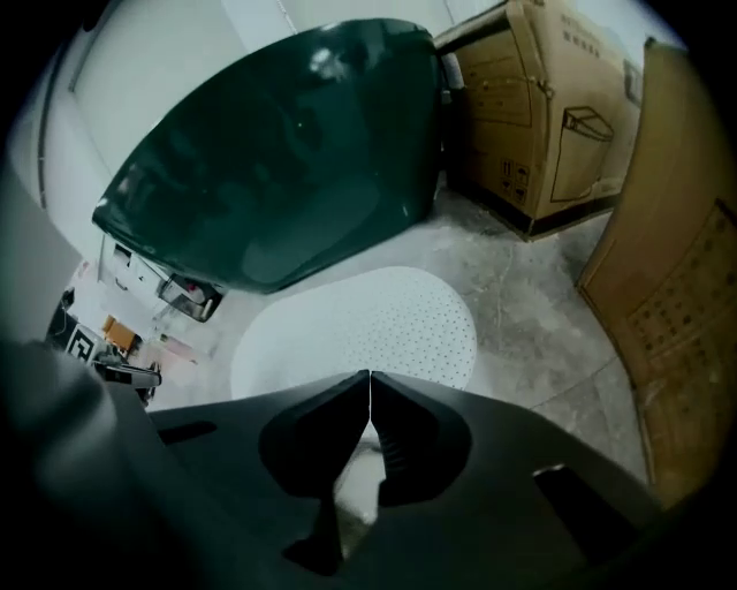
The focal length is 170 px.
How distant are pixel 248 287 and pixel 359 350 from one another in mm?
445

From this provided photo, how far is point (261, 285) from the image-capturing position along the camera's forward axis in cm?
53.0

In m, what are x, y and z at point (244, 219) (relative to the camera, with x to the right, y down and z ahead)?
(-0.300, -0.165, 0.349)

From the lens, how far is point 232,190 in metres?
0.288

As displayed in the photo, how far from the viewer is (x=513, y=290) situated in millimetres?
319

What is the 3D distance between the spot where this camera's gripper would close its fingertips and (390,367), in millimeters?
237

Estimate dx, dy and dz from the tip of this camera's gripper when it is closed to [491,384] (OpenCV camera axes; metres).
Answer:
(0.212, 0.110, 0.133)

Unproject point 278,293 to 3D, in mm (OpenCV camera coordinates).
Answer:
(-335, 18, 591)

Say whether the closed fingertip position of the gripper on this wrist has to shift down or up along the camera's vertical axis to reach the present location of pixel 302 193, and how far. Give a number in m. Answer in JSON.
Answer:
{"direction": "up", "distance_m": 0.269}

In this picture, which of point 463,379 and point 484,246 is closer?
point 463,379

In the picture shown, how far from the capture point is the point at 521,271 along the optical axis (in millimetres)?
337

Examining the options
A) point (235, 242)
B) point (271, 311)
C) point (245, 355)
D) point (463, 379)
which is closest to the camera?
point (463, 379)

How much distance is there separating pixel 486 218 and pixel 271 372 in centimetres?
77.9

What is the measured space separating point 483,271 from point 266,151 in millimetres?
536

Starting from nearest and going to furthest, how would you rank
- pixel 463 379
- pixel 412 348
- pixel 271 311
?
pixel 463 379
pixel 412 348
pixel 271 311

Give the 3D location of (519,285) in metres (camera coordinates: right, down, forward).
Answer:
(0.334, -0.007, 0.320)

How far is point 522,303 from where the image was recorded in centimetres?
29.5

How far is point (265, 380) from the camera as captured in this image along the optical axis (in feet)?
1.258

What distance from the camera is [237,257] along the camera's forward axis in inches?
16.44

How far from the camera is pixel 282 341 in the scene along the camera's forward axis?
444 millimetres

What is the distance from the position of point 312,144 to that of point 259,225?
0.740ft

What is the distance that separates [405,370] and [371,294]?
0.676ft

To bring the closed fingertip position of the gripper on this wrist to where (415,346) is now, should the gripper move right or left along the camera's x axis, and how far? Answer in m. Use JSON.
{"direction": "right", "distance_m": 0.095}

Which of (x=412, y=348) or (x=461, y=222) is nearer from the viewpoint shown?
(x=412, y=348)

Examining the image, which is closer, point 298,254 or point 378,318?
point 378,318

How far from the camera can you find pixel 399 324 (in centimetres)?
36.8

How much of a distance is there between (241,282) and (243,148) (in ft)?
1.318
